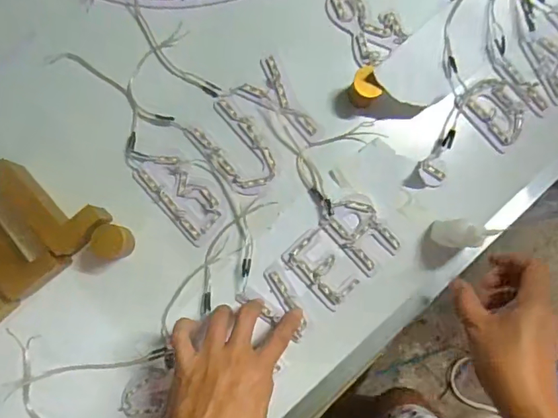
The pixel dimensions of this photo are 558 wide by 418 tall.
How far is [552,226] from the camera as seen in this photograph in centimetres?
132.2

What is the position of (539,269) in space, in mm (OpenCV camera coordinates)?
(231, 54, 431)

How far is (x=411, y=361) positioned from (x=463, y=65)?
0.913 metres

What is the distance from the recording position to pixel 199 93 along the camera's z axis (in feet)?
1.725

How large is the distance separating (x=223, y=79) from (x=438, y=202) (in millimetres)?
270

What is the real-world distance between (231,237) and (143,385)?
17.5 cm

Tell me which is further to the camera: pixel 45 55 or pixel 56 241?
pixel 45 55

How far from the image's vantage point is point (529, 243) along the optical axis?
1242mm

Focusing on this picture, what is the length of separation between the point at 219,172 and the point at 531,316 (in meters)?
0.326

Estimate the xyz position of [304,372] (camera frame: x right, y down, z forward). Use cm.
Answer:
(2.7, 17.5, 52.2)

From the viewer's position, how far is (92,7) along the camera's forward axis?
1.748 ft

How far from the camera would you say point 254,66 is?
529 millimetres

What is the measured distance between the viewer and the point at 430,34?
1.756 ft

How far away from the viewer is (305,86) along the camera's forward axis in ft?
1.732

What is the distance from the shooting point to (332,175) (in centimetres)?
52.5

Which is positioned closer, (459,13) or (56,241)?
(56,241)

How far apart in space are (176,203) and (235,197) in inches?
2.50

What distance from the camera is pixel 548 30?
1.789ft

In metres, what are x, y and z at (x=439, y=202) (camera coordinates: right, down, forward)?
(0.174, -0.008, 0.527)

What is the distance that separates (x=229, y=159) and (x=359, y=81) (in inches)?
6.26
